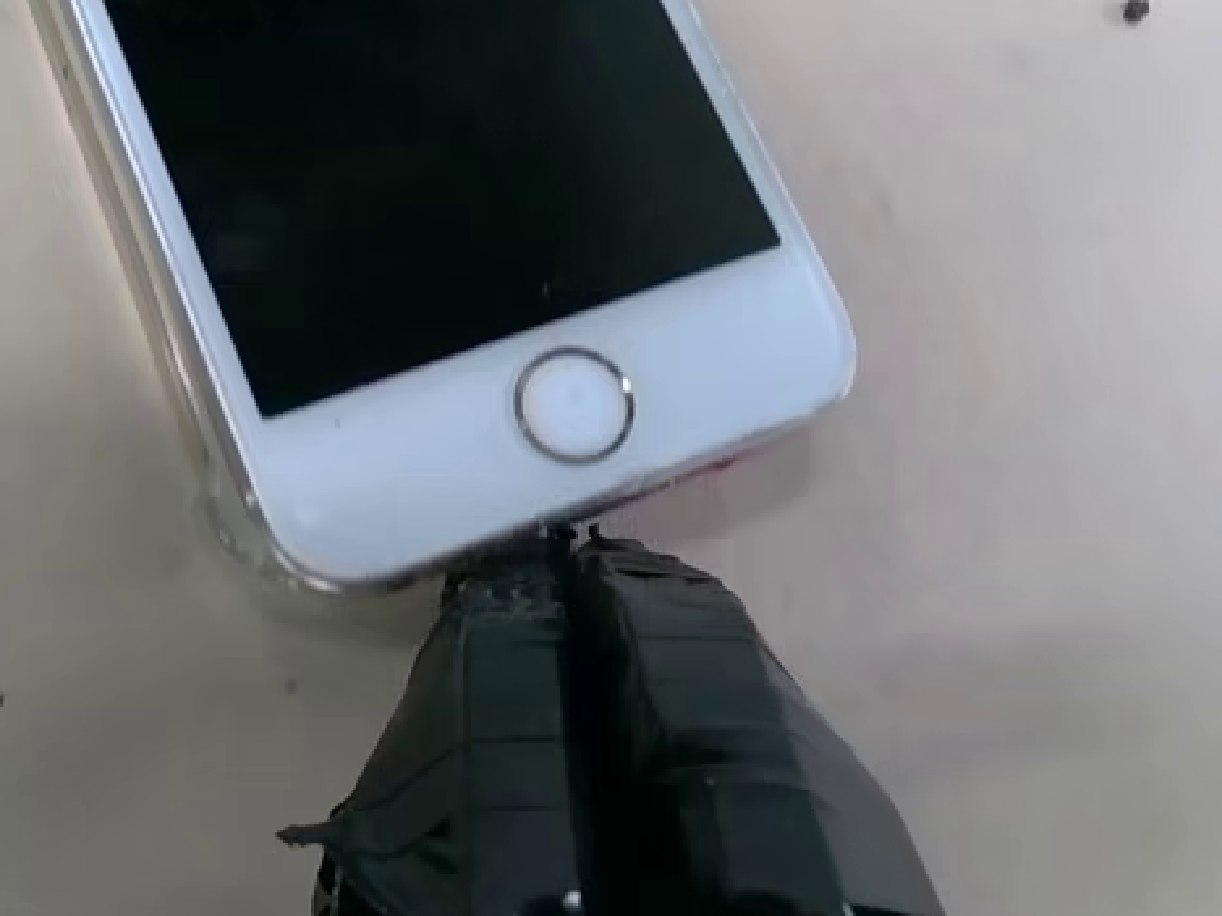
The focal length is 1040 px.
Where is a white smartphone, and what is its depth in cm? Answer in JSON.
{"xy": [480, 273], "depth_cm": 9.6}
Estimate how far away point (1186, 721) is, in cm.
11.0
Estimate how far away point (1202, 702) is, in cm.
11.0
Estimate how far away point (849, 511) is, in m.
0.107
